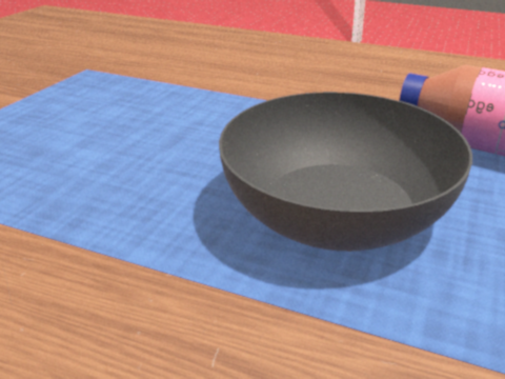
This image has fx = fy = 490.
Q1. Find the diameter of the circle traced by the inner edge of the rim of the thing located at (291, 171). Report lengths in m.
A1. 0.126 m.

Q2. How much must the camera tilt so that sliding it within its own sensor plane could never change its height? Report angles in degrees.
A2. 57°.

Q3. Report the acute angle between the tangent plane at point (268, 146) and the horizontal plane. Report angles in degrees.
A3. 55°.

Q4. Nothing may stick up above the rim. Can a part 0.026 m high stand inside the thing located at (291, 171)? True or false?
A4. True.

